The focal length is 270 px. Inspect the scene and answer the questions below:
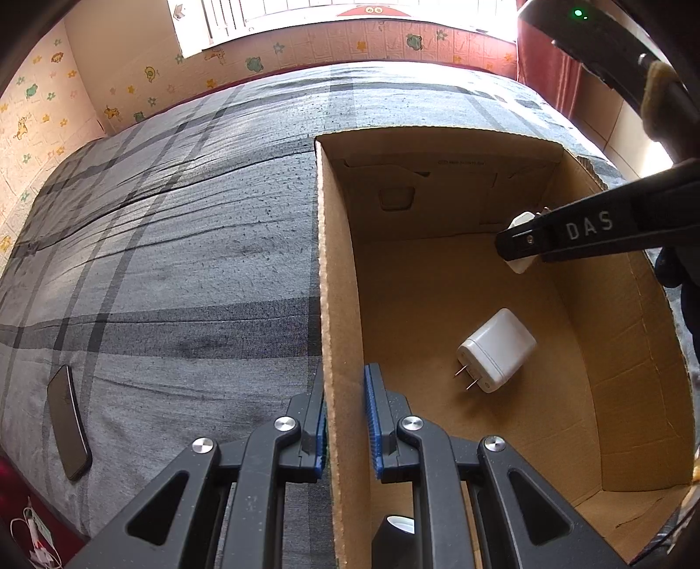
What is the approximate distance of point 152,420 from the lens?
17.7 centimetres

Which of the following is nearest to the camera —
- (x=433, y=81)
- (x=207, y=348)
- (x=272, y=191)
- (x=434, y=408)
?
(x=434, y=408)

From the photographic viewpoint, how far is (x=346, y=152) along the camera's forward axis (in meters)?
0.167

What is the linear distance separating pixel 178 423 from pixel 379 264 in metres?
0.223

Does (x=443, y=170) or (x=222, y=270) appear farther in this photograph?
(x=222, y=270)

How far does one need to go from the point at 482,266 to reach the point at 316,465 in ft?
0.725

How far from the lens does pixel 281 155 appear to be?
34.8cm

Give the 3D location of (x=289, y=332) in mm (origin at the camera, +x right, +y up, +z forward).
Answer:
(-45, -23, 212)

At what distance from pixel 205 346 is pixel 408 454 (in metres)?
0.201

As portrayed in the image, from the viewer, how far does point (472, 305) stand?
20.7 cm

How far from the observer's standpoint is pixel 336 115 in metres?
0.406

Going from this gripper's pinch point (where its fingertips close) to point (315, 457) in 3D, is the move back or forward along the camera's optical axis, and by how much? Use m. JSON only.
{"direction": "back", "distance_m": 0.061}

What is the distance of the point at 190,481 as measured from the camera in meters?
0.051

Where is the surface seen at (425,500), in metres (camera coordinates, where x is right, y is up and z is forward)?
(0.019, -0.047, 0.050)

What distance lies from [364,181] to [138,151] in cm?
72.9

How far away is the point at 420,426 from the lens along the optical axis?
0.077 meters

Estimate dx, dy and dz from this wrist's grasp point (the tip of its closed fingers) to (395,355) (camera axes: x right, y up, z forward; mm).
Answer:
(37, -4, 64)

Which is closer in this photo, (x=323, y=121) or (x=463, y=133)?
(x=463, y=133)

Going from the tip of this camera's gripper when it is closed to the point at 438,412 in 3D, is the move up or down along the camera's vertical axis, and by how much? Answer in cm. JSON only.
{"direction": "down", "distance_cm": 4.2}

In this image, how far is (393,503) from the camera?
14.2 centimetres

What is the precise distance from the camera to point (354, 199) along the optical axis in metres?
0.203

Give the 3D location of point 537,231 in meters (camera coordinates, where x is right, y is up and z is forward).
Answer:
(0.109, 0.040, 0.120)

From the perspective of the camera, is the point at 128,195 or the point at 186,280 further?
the point at 128,195

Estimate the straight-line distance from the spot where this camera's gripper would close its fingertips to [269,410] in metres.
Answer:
0.087

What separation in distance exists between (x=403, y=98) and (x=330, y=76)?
0.241 metres

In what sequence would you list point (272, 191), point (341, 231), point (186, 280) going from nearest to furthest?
point (341, 231) → point (186, 280) → point (272, 191)

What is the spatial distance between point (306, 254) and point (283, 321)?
0.071 m
